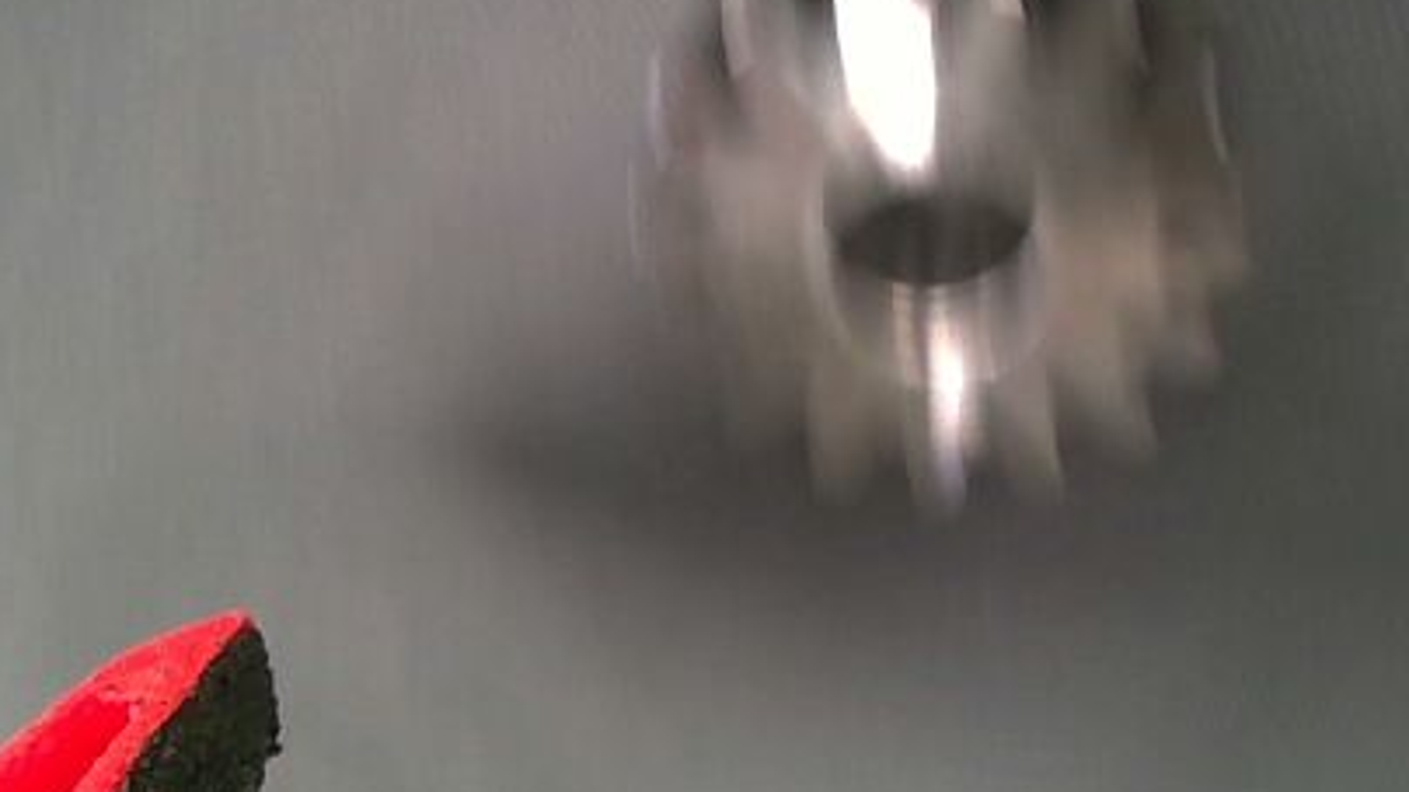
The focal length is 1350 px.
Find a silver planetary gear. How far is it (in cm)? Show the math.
Location: (946, 204)
Edges: (657, 247), (1224, 150)
Size in the image = √((1224 - 657)² + (247 - 150)²) = 575 px
Real size ≈ 5.1 cm
Distance = focal length × real size / size in the image = 1350 × 5.1 / 575 = 12.0 cm
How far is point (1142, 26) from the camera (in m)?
0.11
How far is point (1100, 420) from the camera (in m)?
0.13
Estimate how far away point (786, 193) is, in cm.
11.9
